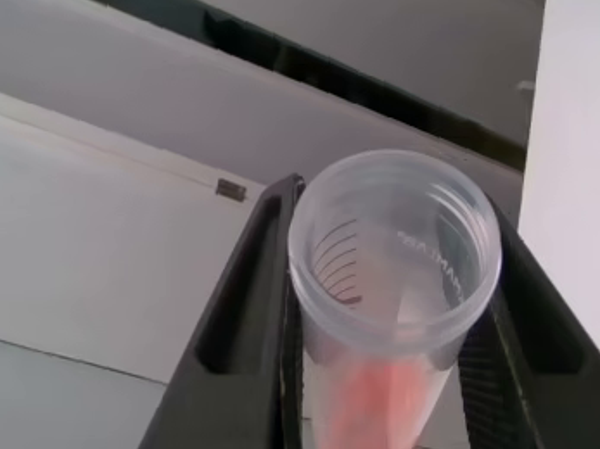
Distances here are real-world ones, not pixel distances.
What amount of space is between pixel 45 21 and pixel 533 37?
129.8cm

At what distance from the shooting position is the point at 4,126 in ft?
2.502

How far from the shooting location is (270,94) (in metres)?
1.006

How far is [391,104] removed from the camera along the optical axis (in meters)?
1.543

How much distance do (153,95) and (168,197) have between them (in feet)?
0.895

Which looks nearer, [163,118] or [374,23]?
[163,118]

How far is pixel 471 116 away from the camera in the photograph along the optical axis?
153.6 cm

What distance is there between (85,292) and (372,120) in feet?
1.925

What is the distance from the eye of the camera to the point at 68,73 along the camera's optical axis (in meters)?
0.974

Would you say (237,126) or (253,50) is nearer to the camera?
(237,126)

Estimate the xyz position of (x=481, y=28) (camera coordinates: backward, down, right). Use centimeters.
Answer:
(-155.1, -55.4, 51.4)

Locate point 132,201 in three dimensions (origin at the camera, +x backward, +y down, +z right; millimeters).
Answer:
(-817, -34, -242)

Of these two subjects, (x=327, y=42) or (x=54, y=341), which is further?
(x=327, y=42)

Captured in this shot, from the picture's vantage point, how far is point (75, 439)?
95.2 cm

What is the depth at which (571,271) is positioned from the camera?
33.4cm

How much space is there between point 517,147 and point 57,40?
3.999 feet

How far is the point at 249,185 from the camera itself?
832 millimetres

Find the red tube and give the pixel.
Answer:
(391, 316)
